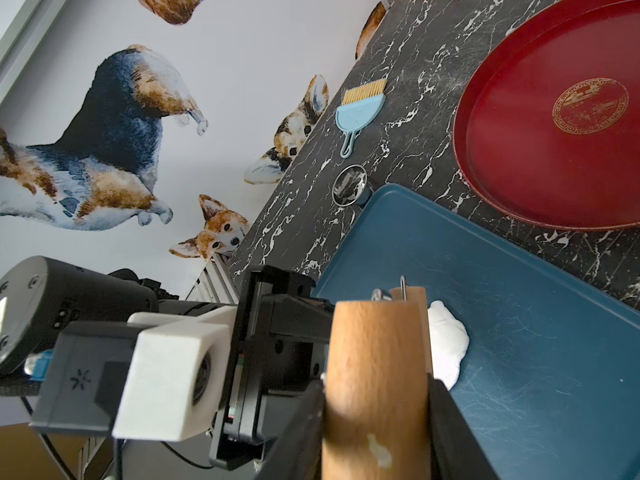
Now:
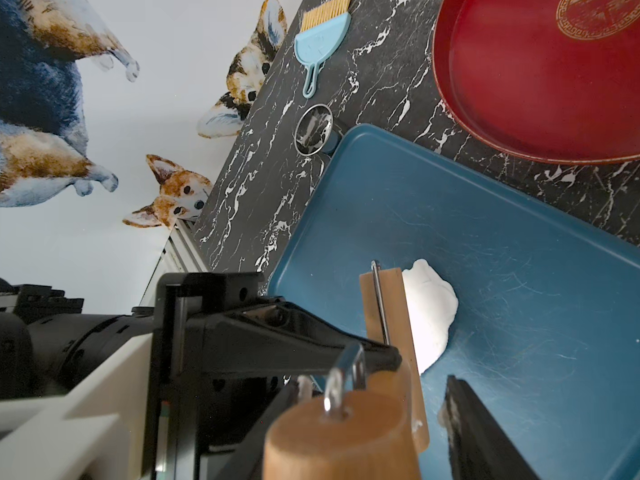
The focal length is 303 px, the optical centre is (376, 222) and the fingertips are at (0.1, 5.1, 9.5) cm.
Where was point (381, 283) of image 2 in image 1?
[407, 297]
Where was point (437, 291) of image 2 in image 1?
[451, 329]
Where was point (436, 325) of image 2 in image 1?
[449, 358]
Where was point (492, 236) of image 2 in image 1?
[500, 284]
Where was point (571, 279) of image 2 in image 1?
[566, 324]
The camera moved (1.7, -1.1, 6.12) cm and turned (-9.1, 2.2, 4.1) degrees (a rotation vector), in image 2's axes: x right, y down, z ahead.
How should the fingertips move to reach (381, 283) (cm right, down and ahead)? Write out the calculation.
Same point in image 1: (407, 297)
Lens distortion: small, but non-square pixels can throw off triangulation
Depth ~ 15.3 cm
Right of the camera ~ 0.2 cm
Down from the camera ~ 2.9 cm
Offset = (right, down, depth) - fingertips = (0.2, 2.9, 15.3) - (0.1, 5.1, 9.5) = (0.1, -2.2, 5.8) cm
Would the fingertips close on that exact spot? no
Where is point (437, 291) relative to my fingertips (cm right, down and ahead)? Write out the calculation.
Same point in image 1: (451, 329)
Lens distortion: small, but non-square pixels can throw off triangulation
Depth ~ 28.9 cm
Right of the camera ~ 5.8 cm
Down from the camera ~ 6.2 cm
Offset = (right, down, depth) - fingertips = (5.8, 6.2, 28.9) - (0.1, 5.1, 9.5) = (5.7, 1.1, 19.4) cm
Would the fingertips close on that exact spot? no
